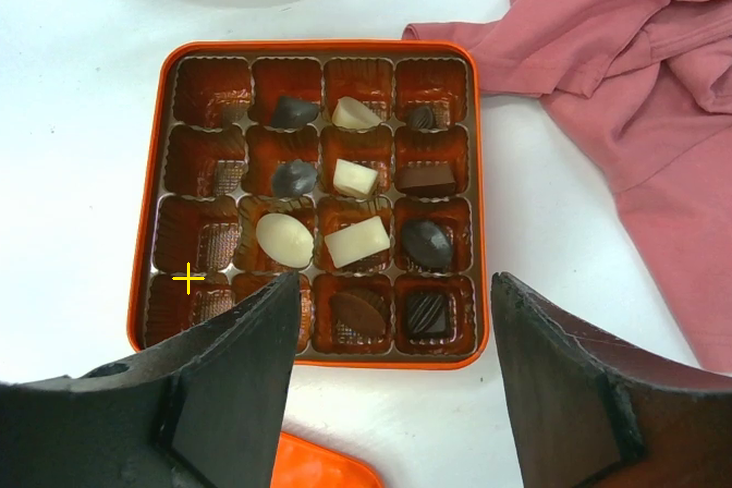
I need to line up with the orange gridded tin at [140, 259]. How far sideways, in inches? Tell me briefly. About 5.2 inches left.
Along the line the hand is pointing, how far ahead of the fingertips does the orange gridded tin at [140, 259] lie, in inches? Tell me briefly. About 2.3 inches.
